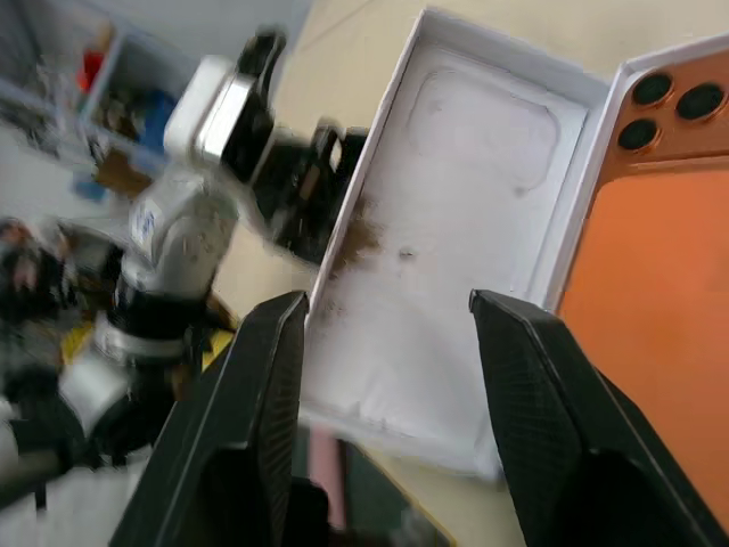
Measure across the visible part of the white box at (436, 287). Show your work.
True size ≈ 18.4 cm
Edge pixels: (356, 438), (558, 59)
Size in the image = √((558 - 356)² + (438 - 59)²) = 429 px
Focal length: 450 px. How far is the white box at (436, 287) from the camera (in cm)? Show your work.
Depth = focal length · true size / size in the image = 450 · 18.4 / 429 = 19.3 cm
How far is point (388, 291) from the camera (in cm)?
19.7
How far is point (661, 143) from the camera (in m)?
0.165
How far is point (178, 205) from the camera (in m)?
0.281
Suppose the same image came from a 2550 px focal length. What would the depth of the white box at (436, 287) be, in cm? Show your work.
Depth = focal length · true size / size in the image = 2550 · 18.4 / 429 = 109.4 cm
